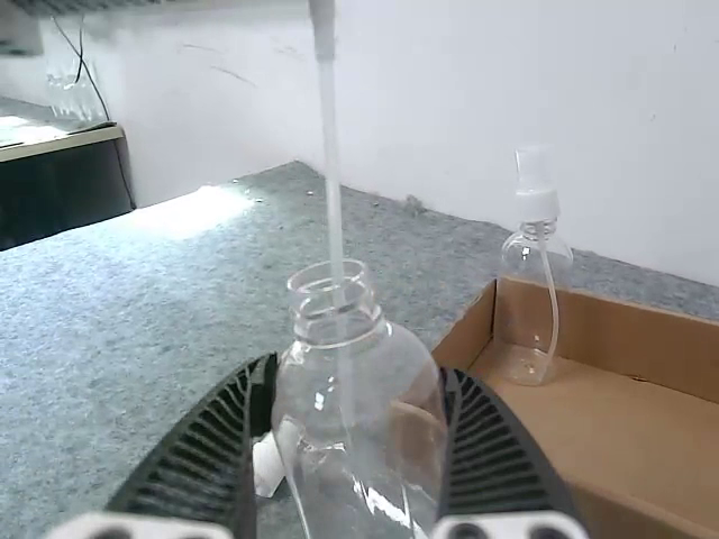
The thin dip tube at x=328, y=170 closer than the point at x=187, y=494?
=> No.
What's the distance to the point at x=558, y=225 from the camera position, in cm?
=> That's 48.1 cm.
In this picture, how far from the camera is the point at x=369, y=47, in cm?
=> Somewhere near 56.3 cm.
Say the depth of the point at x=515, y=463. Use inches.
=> Around 3.5 in.
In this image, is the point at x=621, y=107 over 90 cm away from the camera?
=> No.
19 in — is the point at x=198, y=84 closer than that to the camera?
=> No.
